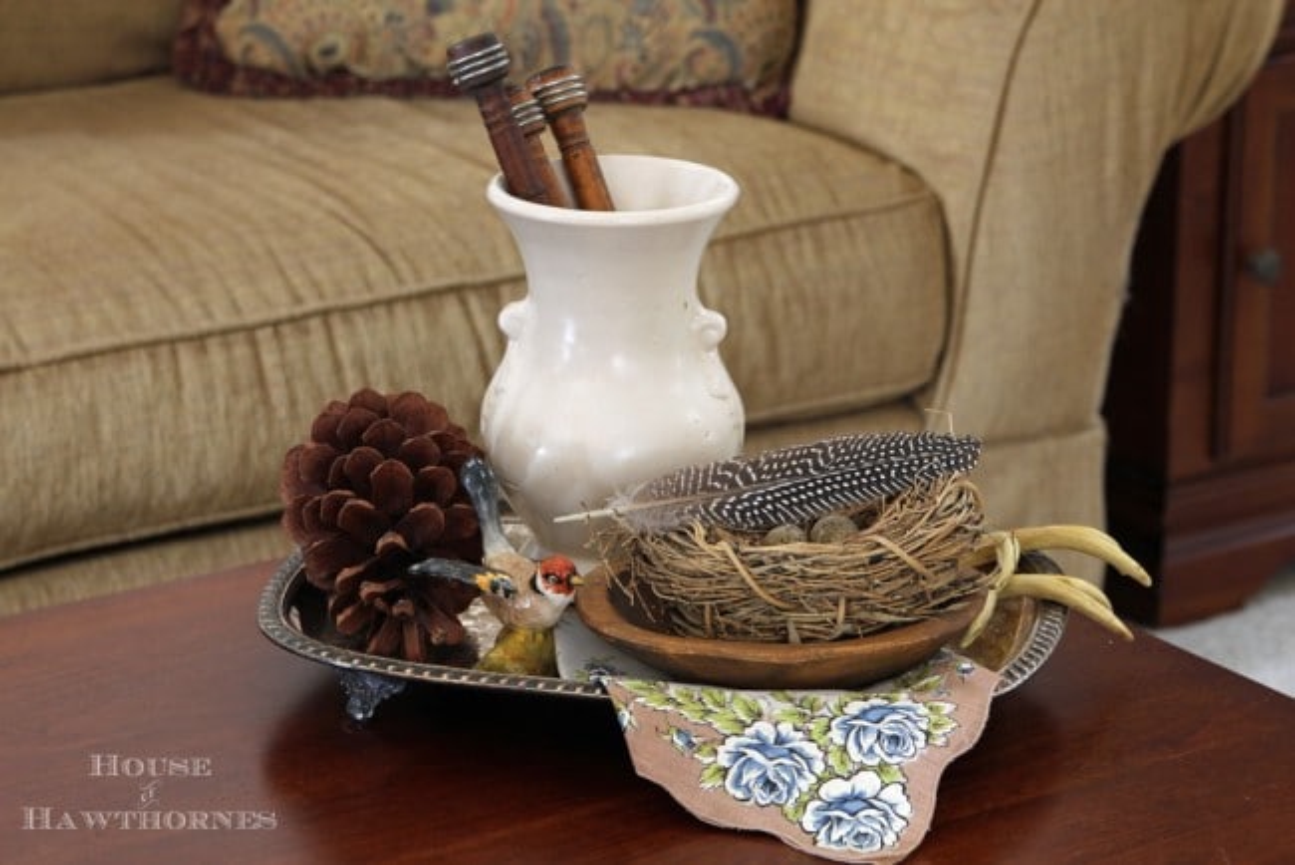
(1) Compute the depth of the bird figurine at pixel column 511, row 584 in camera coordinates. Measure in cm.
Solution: 165 cm
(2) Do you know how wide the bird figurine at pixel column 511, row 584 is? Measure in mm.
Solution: 88 mm
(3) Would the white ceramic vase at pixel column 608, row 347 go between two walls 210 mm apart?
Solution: yes
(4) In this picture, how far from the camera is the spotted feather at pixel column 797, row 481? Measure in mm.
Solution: 1588 mm
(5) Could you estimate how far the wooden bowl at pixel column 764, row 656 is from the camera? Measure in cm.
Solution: 157 cm
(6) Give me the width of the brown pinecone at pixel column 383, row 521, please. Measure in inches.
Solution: 4 in
